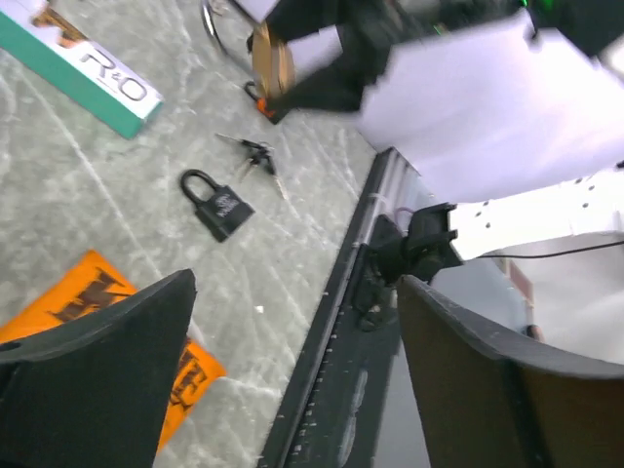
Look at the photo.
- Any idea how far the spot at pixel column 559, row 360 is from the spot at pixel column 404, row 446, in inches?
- I get 20.8in.
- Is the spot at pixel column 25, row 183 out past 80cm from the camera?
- No
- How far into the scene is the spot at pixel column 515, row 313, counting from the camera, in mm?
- It's roughly 904mm from the lens.
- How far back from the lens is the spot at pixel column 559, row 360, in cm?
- The camera is 6.8cm from the spot at pixel column 559, row 360.
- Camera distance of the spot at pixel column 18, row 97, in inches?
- That's 14.1in.
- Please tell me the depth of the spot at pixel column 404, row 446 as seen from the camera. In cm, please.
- 51.8cm.
